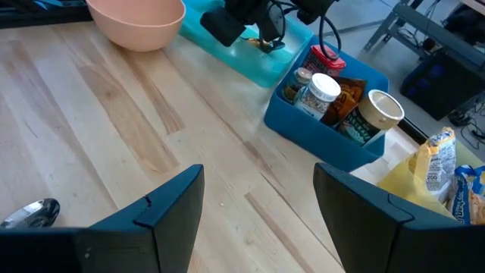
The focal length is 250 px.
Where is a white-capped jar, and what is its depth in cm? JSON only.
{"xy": [319, 94], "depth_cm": 33.4}
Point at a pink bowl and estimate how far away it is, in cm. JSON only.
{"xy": [132, 14], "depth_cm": 44.2}
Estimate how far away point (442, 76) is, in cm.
217.7
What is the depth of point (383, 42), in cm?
307.4
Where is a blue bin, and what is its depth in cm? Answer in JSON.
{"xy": [315, 136], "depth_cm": 37.6}
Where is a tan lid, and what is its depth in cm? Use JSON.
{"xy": [381, 109], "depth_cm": 35.5}
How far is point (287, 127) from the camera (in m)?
0.391
